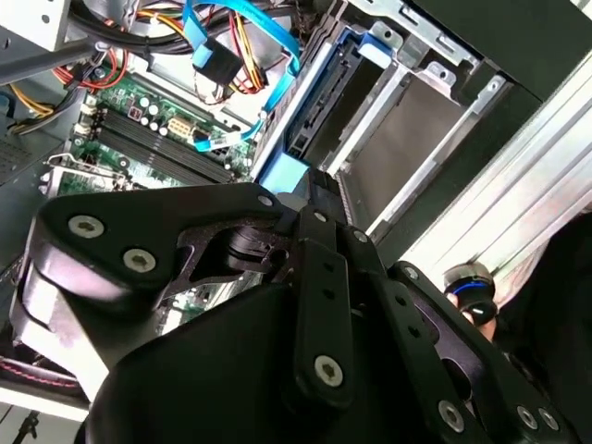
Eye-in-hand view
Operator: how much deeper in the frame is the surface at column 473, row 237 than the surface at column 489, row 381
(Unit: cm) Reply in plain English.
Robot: Around 34.5 cm, I think.
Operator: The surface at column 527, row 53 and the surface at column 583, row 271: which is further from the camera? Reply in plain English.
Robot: It would be the surface at column 583, row 271.
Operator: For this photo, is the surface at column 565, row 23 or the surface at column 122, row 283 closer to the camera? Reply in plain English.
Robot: It's the surface at column 122, row 283.
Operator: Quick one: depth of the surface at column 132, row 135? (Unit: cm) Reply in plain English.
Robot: 34.0 cm, roughly.
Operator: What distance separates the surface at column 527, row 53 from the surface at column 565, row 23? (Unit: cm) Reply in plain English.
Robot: Roughly 1.7 cm.
